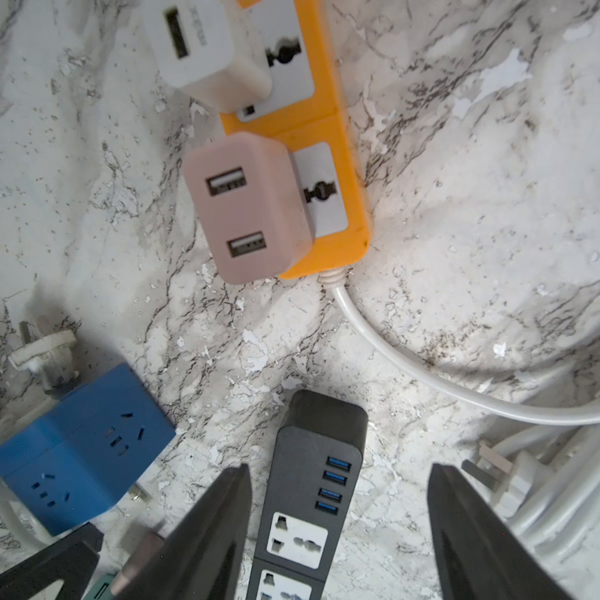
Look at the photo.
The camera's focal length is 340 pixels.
(1) how far away is the orange socket strip at (329, 134) from the camera in this shot
Give it in mm. Leave out the unit.
Solution: 132
(2) Estimate the distance between the fingertips and the pink plug at (249, 207). Give it in mm. Leave out the unit.
Solution: 80
(3) The white plug at (205, 47): offset from the fingertips, in the hand frame? Give it in mm. Leave out the unit. Use signs: + is right and up and forward.
Solution: [-38, +105, +57]
